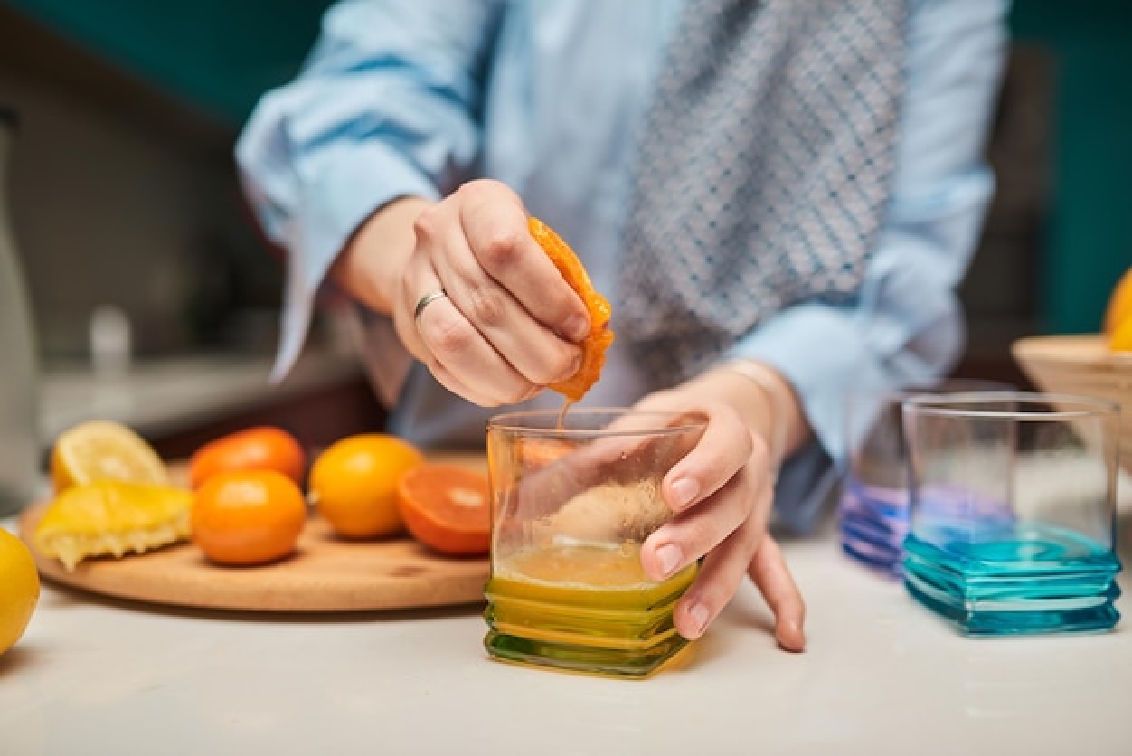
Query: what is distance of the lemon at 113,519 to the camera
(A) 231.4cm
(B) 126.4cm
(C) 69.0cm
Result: (C) 69.0cm
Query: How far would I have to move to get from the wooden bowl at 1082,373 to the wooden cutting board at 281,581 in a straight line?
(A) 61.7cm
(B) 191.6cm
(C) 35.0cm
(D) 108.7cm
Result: (C) 35.0cm
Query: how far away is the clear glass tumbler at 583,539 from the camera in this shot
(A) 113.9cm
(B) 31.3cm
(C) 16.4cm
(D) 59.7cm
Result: (D) 59.7cm
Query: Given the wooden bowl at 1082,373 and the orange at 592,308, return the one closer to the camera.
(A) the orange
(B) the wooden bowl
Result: (A) the orange
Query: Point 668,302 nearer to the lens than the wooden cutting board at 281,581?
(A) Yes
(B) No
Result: (B) No
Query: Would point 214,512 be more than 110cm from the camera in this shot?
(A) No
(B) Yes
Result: (A) No
